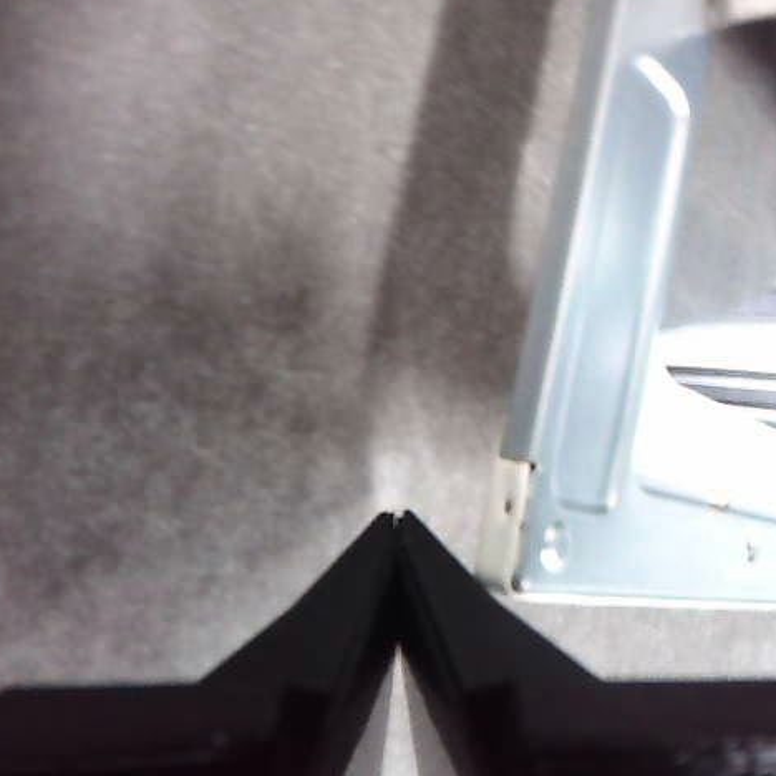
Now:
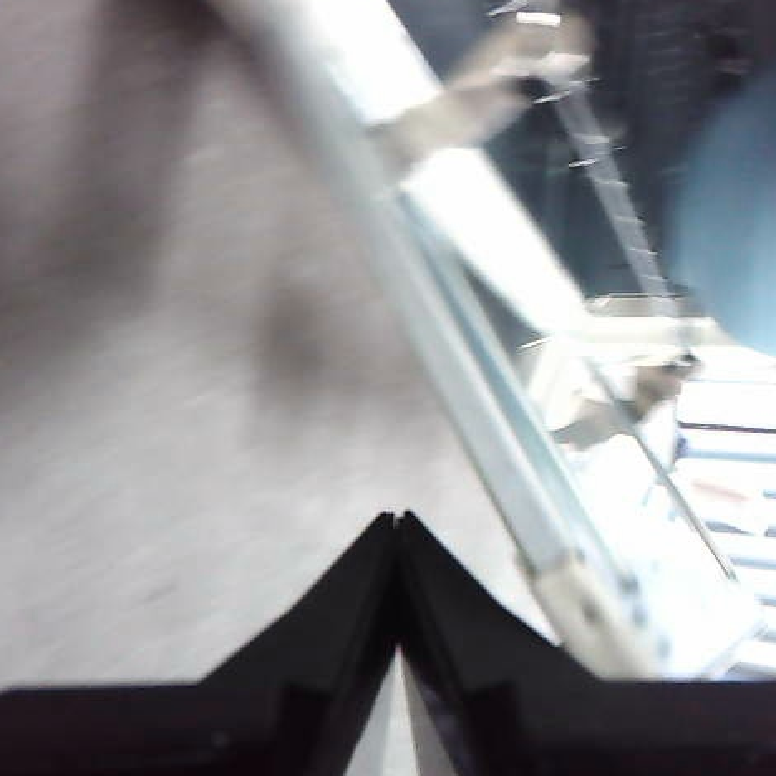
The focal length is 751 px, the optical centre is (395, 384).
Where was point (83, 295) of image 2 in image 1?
[519, 123]
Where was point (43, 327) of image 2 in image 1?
[486, 151]
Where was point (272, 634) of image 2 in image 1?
on the gripper
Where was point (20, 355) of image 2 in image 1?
[466, 178]
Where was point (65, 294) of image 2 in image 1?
[505, 118]
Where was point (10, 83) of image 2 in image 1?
out of view
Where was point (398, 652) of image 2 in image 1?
on the gripper
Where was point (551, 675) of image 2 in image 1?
on the gripper
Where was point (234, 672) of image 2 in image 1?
on the gripper
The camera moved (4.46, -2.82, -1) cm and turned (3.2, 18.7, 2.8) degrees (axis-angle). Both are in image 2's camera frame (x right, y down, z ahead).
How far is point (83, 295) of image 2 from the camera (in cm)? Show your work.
Same point in image 1: (519, 123)
Lens distortion: small
With the camera's turn undone = (519, 123) rotated by (-3.2, -18.7, -2.8) degrees = (260, 169)
Disparity in x = 260 - 83 = 177 px
Pixels from centre = 260 - 395 = -135 px
Depth = (focal length * move right - pixels from centre * move ahead) / disparity = (751 * 4.46 - (-135) * (-1)) / 177 = (3349.46 - 135) / 177 = 3214.46 / 177 = 18.2 cm
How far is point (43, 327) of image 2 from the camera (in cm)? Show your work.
Same point in image 1: (486, 151)
Lens distortion: small
With the camera's turn undone = (486, 151) rotated by (-3.2, -18.7, -2.8) degrees = (228, 195)
Disparity in x = 228 - 43 = 185 px
Pixels from centre = 228 - 395 = -167 px
Depth = (focal length * move right - pixels from centre * move ahead) / disparity = (751 * 4.46 - (-167) * (-1)) / 185 = (3349.46 - 167) / 185 = 3182.46 / 185 = 17.2 cm
